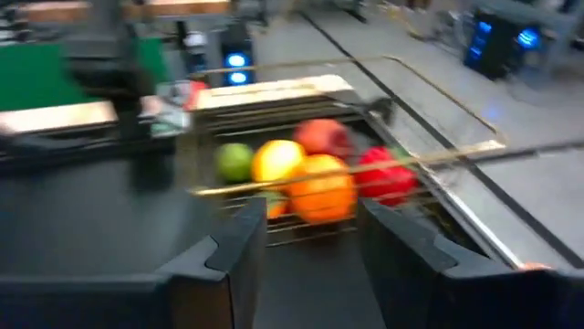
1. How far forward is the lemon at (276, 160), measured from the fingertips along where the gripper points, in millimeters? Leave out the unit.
231
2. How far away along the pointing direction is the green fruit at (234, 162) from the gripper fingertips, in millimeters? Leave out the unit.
244
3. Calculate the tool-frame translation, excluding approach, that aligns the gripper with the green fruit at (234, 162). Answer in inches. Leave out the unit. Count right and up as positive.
-3.1, -2.8
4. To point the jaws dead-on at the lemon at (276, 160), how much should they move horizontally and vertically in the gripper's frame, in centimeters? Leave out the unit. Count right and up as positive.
-2.6, -6.5
